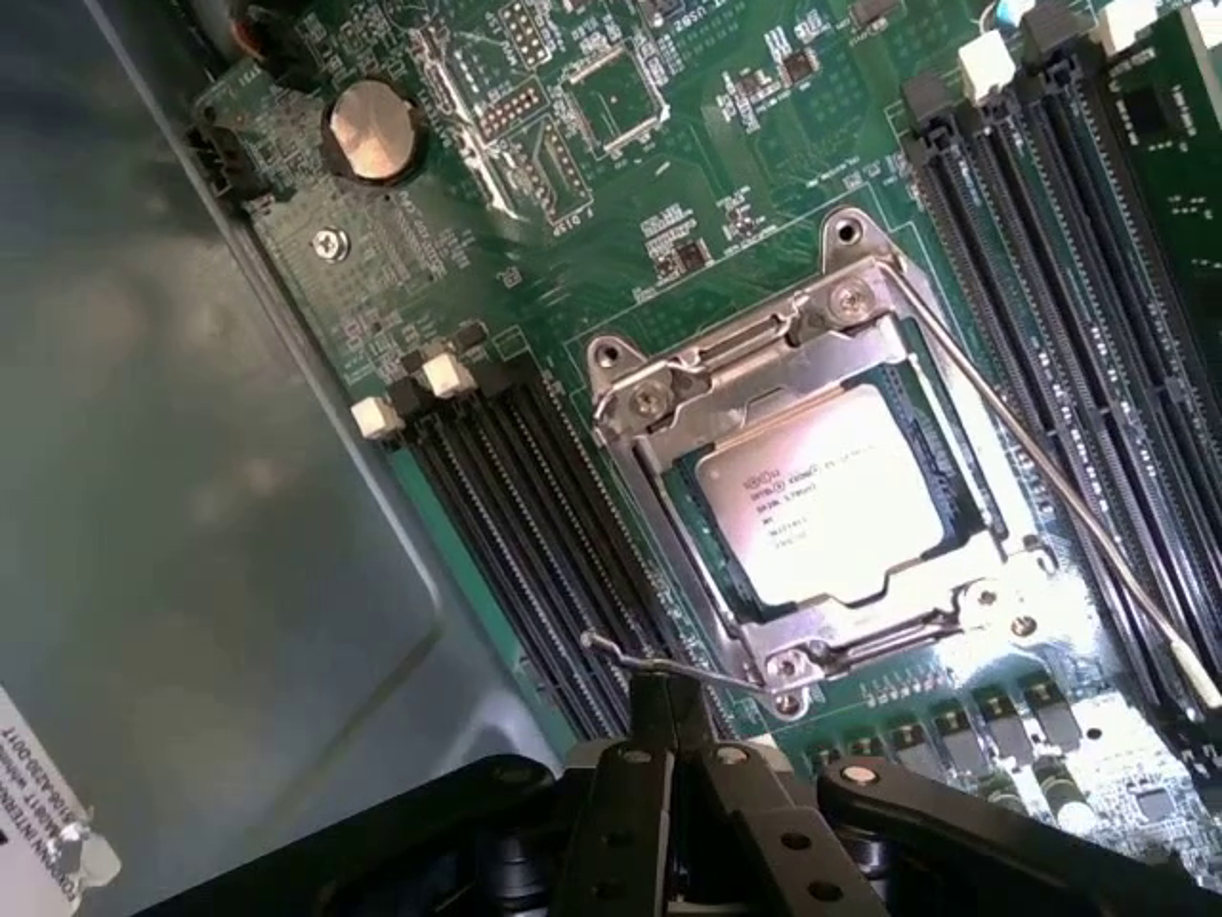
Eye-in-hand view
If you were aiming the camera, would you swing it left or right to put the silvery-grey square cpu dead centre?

right

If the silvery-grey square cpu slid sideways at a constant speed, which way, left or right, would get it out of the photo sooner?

right

